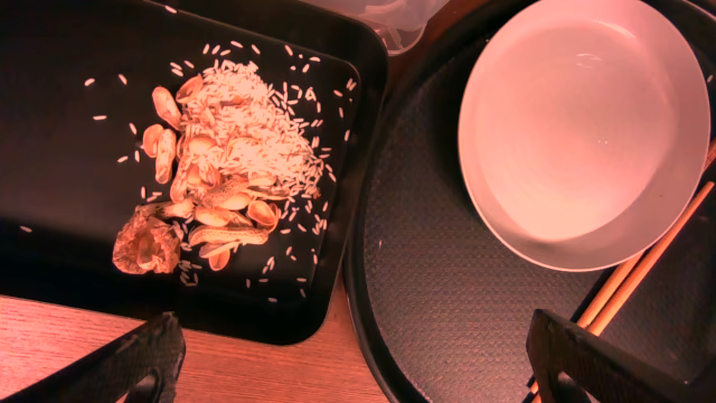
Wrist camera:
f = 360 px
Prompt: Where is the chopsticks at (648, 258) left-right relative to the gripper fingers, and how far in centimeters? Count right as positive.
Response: 22

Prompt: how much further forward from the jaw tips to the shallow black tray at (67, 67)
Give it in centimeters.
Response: 16

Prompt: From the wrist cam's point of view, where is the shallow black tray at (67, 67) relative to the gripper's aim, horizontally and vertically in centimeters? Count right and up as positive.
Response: -17, 5

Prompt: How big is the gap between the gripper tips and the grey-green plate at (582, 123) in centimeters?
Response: 25

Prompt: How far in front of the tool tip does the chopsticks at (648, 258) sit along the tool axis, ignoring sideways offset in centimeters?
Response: 16

